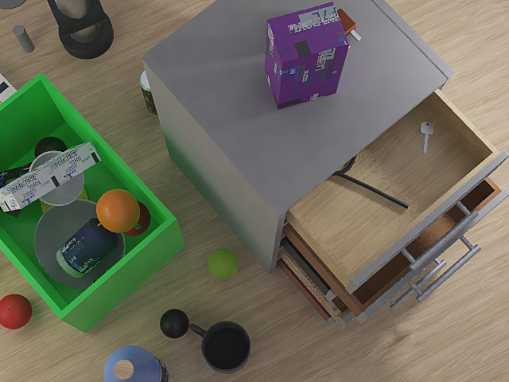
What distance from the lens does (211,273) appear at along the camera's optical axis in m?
1.562

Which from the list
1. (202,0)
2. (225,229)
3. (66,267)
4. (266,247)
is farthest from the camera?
(202,0)

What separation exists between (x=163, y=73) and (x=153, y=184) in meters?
0.480

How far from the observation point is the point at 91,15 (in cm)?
159.6

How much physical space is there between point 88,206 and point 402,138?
635mm

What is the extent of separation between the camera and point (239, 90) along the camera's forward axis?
119.6 cm

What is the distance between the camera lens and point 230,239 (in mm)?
1617

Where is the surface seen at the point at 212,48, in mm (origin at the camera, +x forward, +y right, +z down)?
(1215, -64, -217)

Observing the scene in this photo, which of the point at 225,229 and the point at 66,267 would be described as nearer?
the point at 66,267

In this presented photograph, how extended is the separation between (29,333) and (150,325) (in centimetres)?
23.8

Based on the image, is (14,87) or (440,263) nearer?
(440,263)

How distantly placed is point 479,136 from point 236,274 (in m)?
0.594

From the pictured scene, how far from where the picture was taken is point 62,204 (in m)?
1.504

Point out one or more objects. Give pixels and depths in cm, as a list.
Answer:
- ball (174, 323): 151.2 cm
- jar (86, 248): 150.5 cm

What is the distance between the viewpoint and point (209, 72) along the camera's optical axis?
3.949ft

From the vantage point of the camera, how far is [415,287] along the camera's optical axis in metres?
1.258

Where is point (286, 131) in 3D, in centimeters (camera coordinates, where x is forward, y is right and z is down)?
(117.8, 4.8, -8.7)

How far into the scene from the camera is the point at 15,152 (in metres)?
1.620
